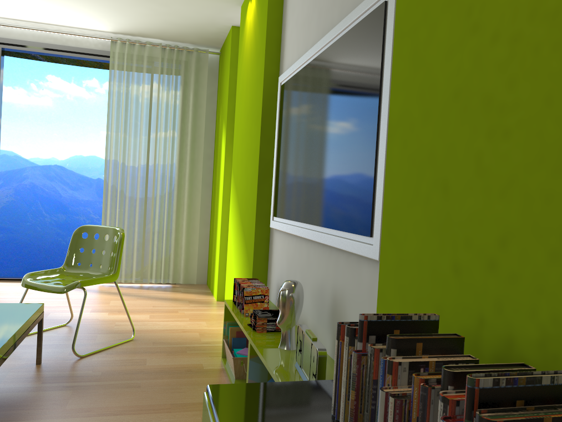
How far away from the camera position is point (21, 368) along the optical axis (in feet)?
8.94

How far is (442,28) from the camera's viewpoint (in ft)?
3.85

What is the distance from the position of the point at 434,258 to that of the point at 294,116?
64.5 inches

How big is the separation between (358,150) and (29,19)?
14.6 ft

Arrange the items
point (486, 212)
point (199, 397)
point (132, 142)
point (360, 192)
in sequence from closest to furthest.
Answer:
point (486, 212) → point (360, 192) → point (199, 397) → point (132, 142)

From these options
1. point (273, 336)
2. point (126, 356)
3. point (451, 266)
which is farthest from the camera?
point (126, 356)

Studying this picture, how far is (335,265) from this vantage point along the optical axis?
2051mm

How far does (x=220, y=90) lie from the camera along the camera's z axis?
5.28 meters

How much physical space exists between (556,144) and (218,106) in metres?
4.78

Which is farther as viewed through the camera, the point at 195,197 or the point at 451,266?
the point at 195,197

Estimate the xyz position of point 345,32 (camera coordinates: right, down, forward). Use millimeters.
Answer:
(263, -728, 2006)

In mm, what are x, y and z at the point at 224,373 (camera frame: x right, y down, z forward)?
(-322, 936, 2830)

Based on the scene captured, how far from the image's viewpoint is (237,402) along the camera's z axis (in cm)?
106

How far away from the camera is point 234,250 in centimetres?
387

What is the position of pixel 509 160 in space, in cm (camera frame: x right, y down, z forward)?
(43, -9, 93)

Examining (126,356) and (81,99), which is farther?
(81,99)

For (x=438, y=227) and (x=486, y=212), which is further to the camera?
(x=438, y=227)

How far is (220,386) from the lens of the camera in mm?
1146

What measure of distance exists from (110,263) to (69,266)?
13.3 inches

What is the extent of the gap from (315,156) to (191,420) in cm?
133

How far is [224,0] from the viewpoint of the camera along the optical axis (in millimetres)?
4075

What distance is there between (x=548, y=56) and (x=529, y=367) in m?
0.52

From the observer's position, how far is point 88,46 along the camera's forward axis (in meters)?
5.19
